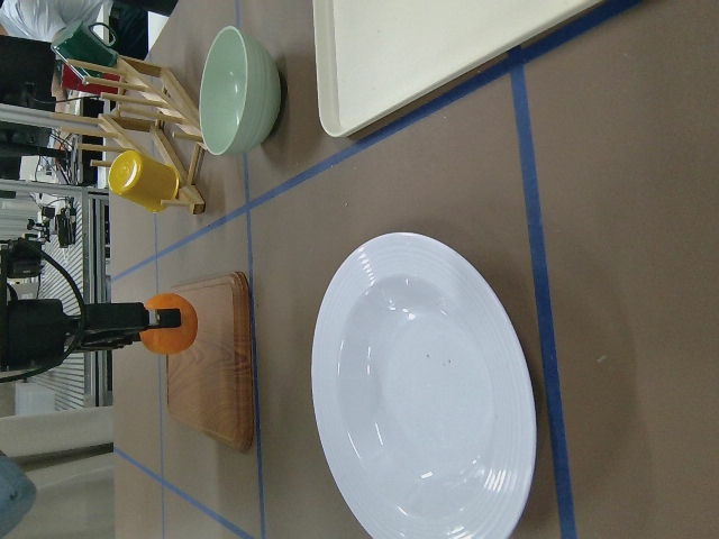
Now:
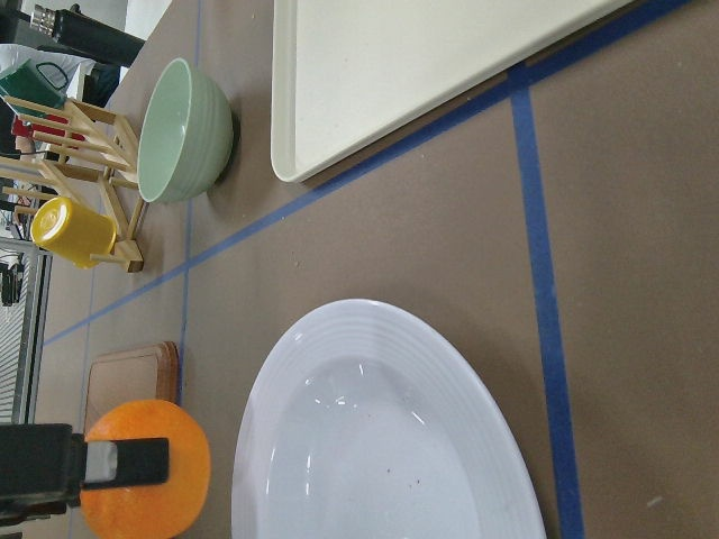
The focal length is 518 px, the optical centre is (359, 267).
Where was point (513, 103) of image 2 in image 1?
[512, 78]
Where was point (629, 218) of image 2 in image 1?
[592, 168]
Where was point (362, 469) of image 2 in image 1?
[408, 355]
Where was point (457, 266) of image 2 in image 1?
[473, 204]
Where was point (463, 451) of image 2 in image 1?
[478, 333]
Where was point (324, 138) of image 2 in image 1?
[363, 100]
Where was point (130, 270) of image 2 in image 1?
[195, 212]
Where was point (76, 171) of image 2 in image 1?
[130, 122]
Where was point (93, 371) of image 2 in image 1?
hidden
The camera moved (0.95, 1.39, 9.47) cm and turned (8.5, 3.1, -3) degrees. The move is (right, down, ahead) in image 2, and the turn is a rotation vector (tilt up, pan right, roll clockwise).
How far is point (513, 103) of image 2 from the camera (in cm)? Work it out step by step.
Match in image 1: (512, 78)
Lens distortion: small
With the camera's turn undone = (512, 78) rotated by (-8.5, -3.1, 3) degrees = (484, 170)
Shift in y = 170 - 103 = 67 px
Pixels from centre = 170 - 267 = -97 px
Depth = (focal length · move down - pixels from centre · move ahead) / shift = (518 · 1.39 - (-97) · 9.47) / 67 = (720.02 - (-918.59)) / 67 = 1638.61 / 67 = 24.5 cm
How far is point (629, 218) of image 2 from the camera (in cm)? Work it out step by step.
Match in image 1: (592, 168)
Lens distortion: small
With the camera's turn undone = (592, 168) rotated by (-8.5, -3.1, 3) degrees = (559, 258)
Shift in x = 559 - 629 = -70 px
Pixels from centre = 559 - 359 = 200 px
Depth = (focal length · move right - pixels from centre · move ahead) / shift = (518 · 0.95 - 200 · 9.47) / (-70) = (492.1 - 1894) / (-70) = -1401.9 / (-70) = 20.0 cm
